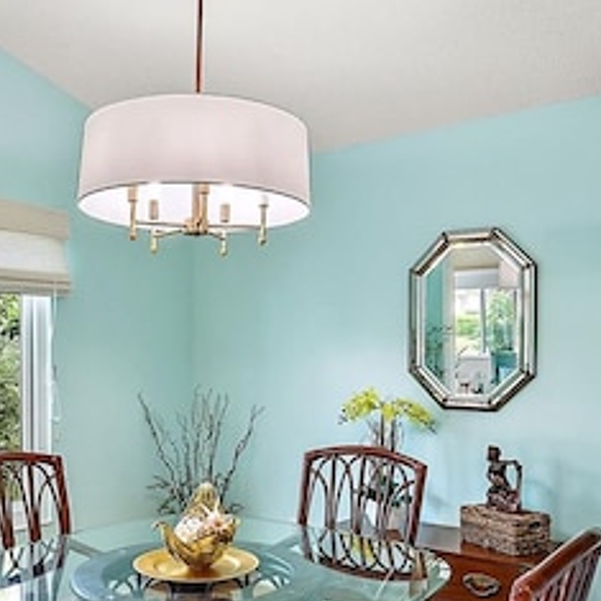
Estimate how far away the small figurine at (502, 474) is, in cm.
319.3
